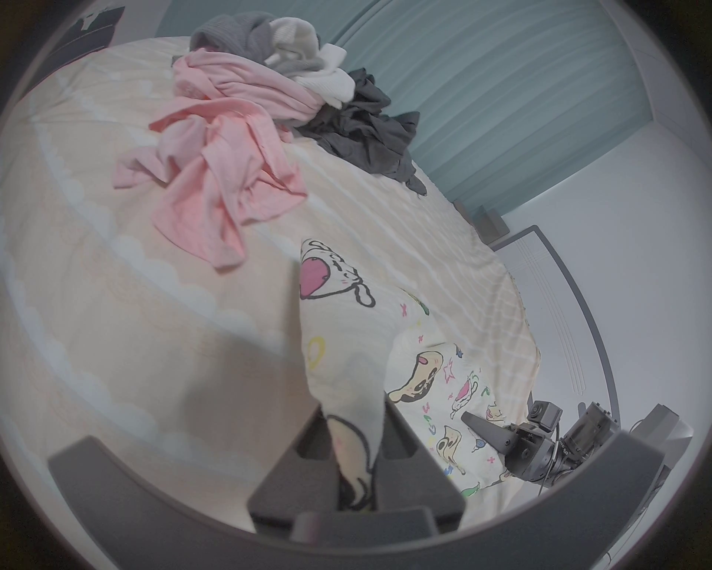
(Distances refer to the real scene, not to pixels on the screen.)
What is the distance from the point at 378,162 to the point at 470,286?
41.6cm

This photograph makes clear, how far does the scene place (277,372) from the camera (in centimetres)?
10.9

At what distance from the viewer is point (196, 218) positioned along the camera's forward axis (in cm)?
9.7

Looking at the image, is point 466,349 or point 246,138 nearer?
point 246,138

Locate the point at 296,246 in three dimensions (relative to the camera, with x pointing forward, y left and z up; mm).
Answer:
(161, 51, 34)

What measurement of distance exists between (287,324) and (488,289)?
0.75 metres

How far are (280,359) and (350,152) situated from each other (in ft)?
1.15

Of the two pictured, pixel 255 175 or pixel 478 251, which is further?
pixel 478 251

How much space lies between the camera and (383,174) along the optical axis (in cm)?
40.6

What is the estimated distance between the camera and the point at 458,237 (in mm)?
714

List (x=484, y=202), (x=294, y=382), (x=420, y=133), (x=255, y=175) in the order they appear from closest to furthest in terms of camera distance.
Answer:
(x=294, y=382) < (x=255, y=175) < (x=420, y=133) < (x=484, y=202)

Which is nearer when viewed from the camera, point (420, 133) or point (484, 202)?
point (420, 133)

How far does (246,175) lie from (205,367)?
0.15 m

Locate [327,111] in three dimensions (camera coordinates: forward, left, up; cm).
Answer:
(23.9, 4.4, 27.5)

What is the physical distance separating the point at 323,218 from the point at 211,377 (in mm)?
175

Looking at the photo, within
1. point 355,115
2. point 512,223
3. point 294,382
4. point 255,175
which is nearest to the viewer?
point 294,382

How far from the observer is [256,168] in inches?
5.74

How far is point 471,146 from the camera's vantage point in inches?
39.24

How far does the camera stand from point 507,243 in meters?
1.20

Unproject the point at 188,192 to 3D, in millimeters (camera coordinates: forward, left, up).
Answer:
(91, 107, 60)

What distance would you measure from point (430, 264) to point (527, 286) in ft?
3.61

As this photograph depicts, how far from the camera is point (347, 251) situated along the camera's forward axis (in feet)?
0.67

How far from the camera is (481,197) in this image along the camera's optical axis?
1333 mm
